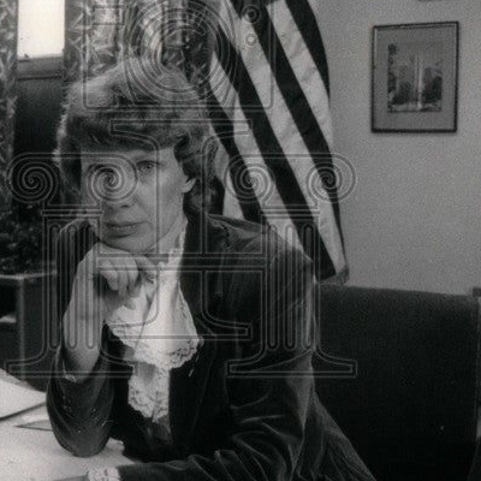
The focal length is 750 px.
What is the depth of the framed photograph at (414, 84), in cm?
253.3
